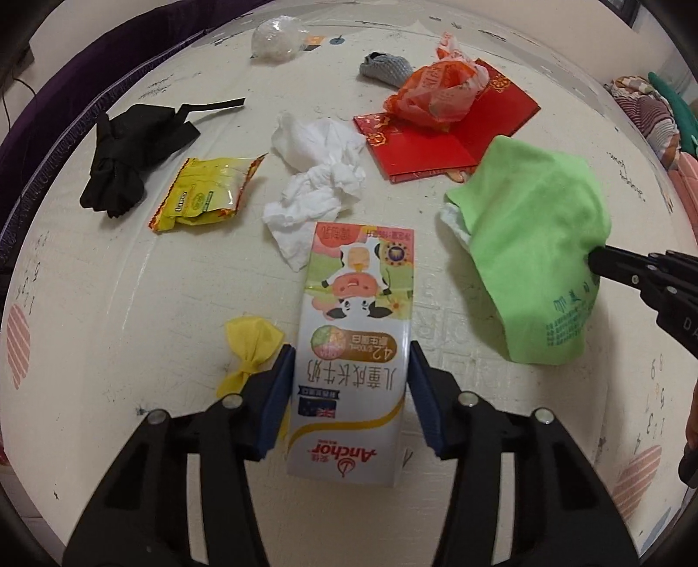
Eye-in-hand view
### How far should the small yellow bow located at x=255, y=339 move left/right, up/down and forward/back, in the camera's frame, to reach where the green bag located at x=532, y=205 is? In centimetres, please. Use signs: + is left and down and forward.
(-16.4, -7.9, -0.7)

### Relative position in the image: is the milk carton located at x=347, y=400 right or left of the green bag located at x=532, y=205?
left

### In terms of width, is the milk carton located at x=347, y=400 larger than 2.2 centimetres?
yes

### in the photo, does the milk carton located at x=347, y=400 have to go down or up to get to the green bag located at x=532, y=205?
up

